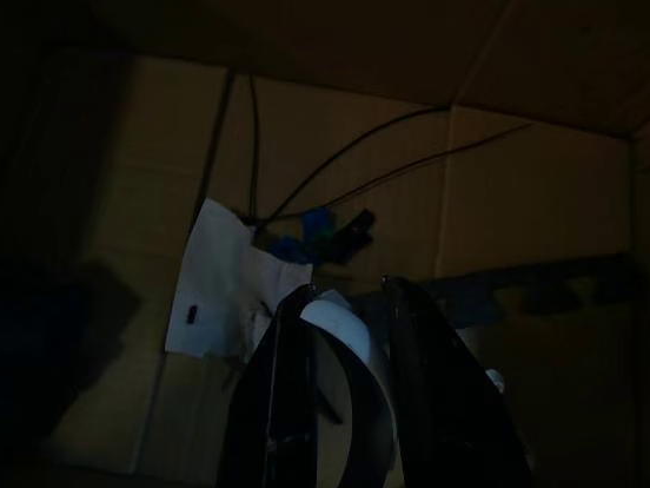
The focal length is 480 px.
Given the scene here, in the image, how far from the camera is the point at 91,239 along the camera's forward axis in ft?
0.854

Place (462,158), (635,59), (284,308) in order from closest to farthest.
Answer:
1. (284,308)
2. (635,59)
3. (462,158)

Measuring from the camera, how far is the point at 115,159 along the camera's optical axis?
0.895ft

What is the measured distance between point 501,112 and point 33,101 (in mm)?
278

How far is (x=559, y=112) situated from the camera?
276mm

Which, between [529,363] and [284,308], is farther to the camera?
[529,363]

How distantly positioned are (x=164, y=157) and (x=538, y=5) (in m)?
0.204

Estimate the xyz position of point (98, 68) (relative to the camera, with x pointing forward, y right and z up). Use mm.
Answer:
(285, -138, 106)

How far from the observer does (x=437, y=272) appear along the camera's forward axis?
0.263 m

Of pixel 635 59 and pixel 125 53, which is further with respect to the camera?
pixel 125 53

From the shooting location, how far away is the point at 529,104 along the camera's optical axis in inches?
10.75

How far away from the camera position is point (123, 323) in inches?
9.84

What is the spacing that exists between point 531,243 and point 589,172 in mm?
57

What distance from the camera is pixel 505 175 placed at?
0.279 metres

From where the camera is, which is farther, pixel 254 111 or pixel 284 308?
pixel 254 111

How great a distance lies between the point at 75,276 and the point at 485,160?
0.782 ft

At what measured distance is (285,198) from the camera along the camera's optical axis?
0.270 m

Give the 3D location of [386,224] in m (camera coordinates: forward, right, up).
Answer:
(0.269, 0.034, 0.011)

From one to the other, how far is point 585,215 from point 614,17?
11.0cm

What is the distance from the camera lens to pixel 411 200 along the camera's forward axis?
10.76 inches

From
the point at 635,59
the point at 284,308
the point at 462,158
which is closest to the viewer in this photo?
the point at 284,308

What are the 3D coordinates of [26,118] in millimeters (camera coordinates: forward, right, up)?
(274, -175, 73)

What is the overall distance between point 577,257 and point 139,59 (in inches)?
10.99
